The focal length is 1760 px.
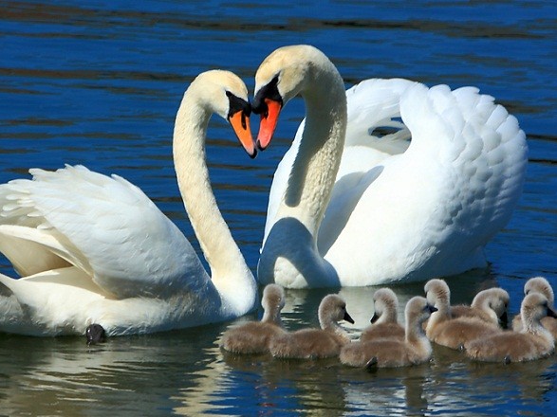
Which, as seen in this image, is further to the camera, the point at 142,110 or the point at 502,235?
the point at 142,110

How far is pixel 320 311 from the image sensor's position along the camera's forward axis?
37.0 ft

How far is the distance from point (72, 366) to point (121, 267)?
70cm

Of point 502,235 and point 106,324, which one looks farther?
point 502,235

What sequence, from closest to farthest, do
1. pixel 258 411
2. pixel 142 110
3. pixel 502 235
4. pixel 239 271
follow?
pixel 258 411
pixel 239 271
pixel 502 235
pixel 142 110

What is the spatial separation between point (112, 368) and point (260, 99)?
257cm

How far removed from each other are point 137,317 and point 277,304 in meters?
0.93

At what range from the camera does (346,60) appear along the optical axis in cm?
2041

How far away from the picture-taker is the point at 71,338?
37.8 ft

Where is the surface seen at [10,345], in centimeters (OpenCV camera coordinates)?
(-173, 89, 1137)

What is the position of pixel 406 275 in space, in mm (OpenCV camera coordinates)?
(957, 500, 13147)

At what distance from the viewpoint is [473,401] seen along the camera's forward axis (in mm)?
10203

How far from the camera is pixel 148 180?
15642mm

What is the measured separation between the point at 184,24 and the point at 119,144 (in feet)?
18.7

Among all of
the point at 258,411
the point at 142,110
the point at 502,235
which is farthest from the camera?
the point at 142,110

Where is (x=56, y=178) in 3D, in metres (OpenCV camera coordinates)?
(-1.43, -0.19, 11.30)

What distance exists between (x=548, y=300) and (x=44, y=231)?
3288 mm

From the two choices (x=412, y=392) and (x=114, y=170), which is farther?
(x=114, y=170)

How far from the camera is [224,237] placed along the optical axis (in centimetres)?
1247

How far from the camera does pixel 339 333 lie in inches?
441

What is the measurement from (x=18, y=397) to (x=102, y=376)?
24.4 inches

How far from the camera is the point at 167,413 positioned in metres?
10.00

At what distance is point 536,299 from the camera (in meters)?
11.2
